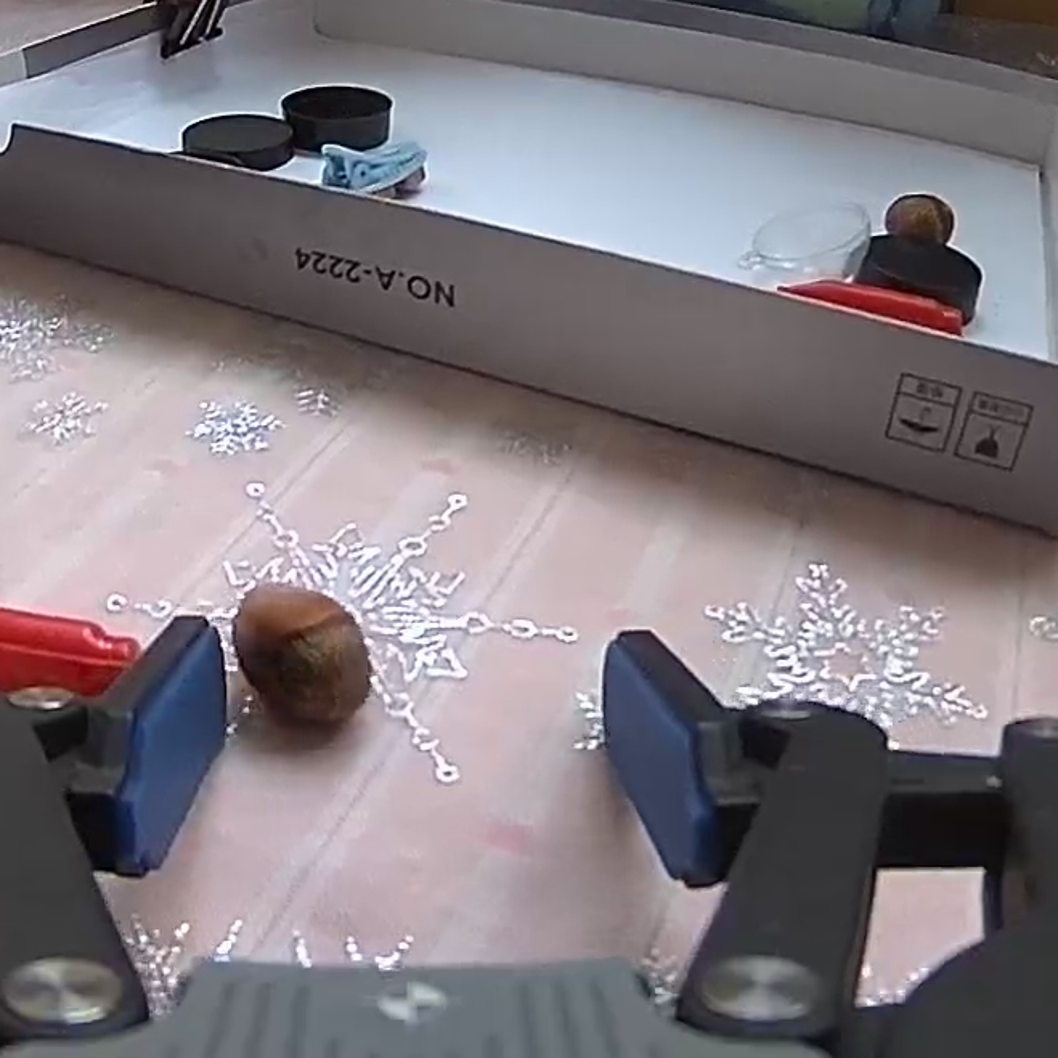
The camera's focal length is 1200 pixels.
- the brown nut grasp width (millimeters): 18
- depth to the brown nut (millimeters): 160
